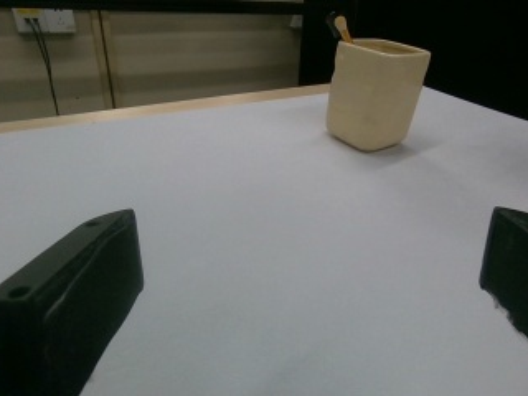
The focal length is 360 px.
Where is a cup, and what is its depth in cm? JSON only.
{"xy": [381, 66], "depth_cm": 36.0}
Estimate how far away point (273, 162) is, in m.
0.376
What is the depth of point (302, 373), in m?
0.182
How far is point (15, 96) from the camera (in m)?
1.229
